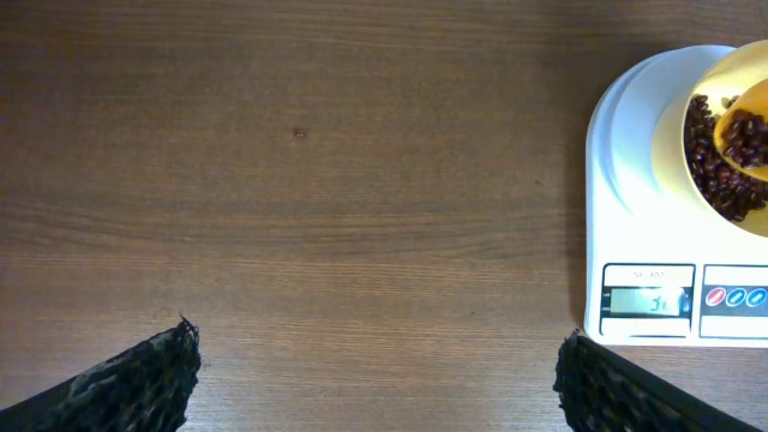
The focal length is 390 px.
what's the side-to-side gap from the fingers to the white scale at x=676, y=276
Use a full sentence.
Answer:
Relative to the jaws, the side-to-side position of the white scale is 216 millimetres right.
How far away along the pointing direction is the white scale from the gripper fingertips? Use a full sentence.
Answer:
Projected onto the approach axis, the distance from the fingertips to the white scale comes to 167 millimetres.
